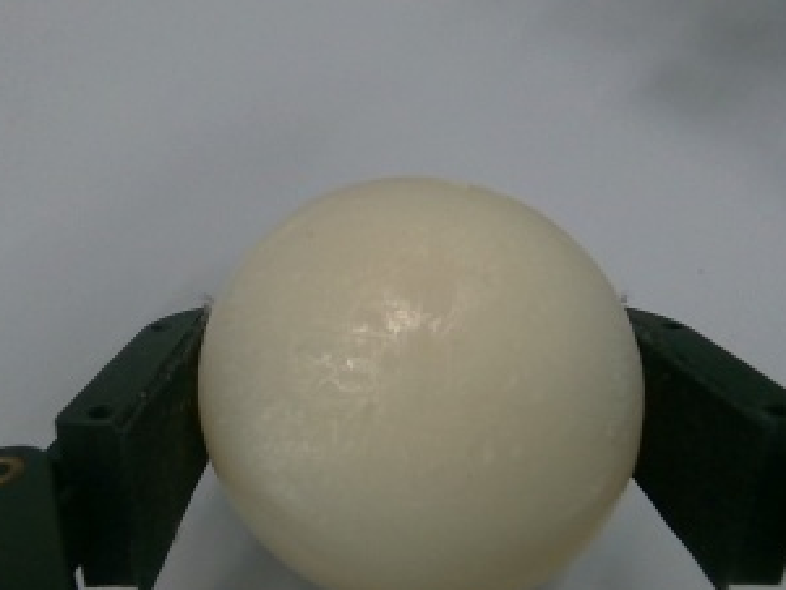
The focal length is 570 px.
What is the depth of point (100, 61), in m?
0.18
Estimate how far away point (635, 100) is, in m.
0.17
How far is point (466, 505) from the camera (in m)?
0.07
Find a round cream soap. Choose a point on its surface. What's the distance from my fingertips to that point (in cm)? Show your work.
Where the fingertips would meet: pixel (398, 348), depth ≈ 11.4 cm
Round cream soap: pixel (421, 369), depth ≈ 7.0 cm
Ahead = object depth − fingertip depth = 7.0 − 11.4 = -4.4 cm
Right of the fingertips ≈ -0.1 cm
Down from the fingertips ≈ 0.0 cm
Total distance = √(ahead² + right² + down²) = √((-4.4)² + (-0.1)² + 0.0²) = 4.4 cm
